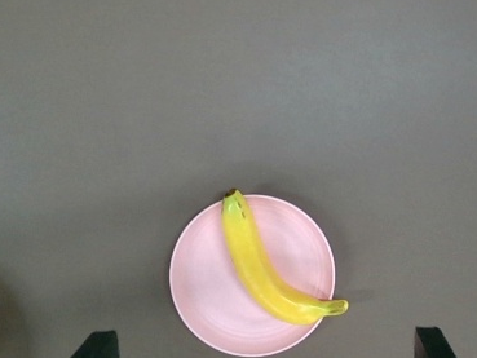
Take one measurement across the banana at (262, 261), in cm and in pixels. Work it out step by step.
True size: about 16.3 cm
Edges: (223, 221), (319, 320)
Size in pixels = sqrt((319 - 223)^2 + (320 - 221)^2) = 138 px
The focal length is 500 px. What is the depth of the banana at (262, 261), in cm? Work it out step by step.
Depth = focal length * true size / size in pixels = 500 * 16.3 / 138 = 59.1 cm
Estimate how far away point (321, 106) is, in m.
0.612
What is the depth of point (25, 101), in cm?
59.6
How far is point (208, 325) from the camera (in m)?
0.607
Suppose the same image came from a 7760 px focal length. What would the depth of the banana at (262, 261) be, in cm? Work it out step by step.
Depth = focal length * true size / size in pixels = 7760 * 16.3 / 138 = 916.6 cm
